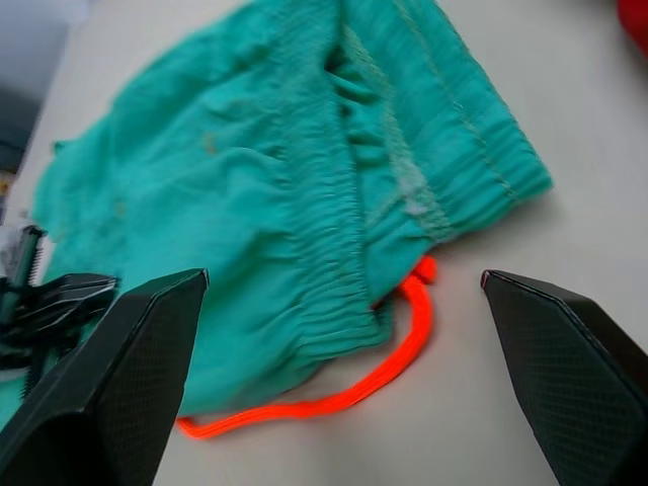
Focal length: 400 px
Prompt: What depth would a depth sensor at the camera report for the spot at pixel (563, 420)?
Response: 7 centimeters

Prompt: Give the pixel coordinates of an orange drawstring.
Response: (390, 371)

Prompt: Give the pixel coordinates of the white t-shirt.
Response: not in frame

